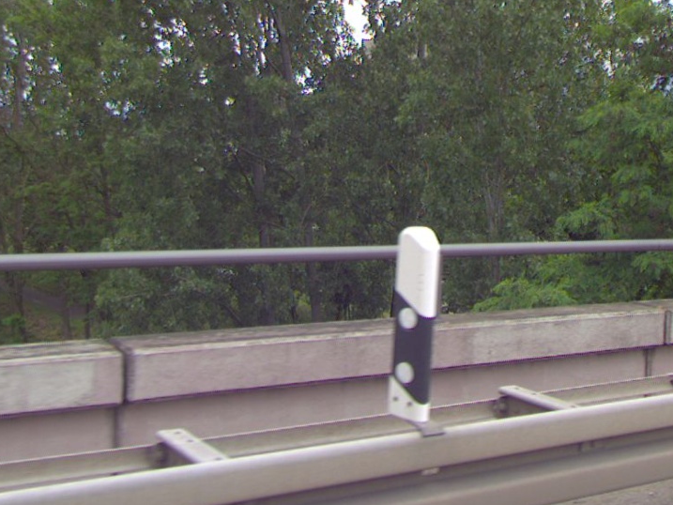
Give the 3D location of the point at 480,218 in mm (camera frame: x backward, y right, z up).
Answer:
(-18470, 2873, 677)

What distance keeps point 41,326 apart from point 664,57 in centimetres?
4010

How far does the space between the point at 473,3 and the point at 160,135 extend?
10.4m

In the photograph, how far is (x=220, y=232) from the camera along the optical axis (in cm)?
2522

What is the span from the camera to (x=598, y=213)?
1353 centimetres

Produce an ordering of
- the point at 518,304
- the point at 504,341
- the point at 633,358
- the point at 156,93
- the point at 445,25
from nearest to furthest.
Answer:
the point at 504,341, the point at 518,304, the point at 633,358, the point at 445,25, the point at 156,93

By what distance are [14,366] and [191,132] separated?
22.4 meters

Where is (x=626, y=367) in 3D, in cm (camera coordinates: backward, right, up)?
(-514, 160, -61)

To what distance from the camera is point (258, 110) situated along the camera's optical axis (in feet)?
78.7

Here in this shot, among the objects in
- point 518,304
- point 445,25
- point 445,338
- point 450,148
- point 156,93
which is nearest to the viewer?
point 518,304

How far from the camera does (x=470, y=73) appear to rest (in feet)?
56.7

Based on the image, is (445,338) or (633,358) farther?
(445,338)

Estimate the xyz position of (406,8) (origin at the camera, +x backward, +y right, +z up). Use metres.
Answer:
(-17.32, 1.34, 4.46)

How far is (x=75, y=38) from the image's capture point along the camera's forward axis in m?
26.3

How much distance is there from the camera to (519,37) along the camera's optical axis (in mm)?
16322

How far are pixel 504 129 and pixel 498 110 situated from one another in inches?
31.6

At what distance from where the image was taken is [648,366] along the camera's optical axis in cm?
518

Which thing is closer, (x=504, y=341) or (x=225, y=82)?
(x=504, y=341)

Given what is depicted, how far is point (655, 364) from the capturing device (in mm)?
5224

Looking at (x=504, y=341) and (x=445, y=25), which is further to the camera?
(x=445, y=25)

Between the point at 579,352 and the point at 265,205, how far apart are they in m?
23.8

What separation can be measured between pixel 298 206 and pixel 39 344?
79.9 ft

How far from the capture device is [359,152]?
72.0 ft
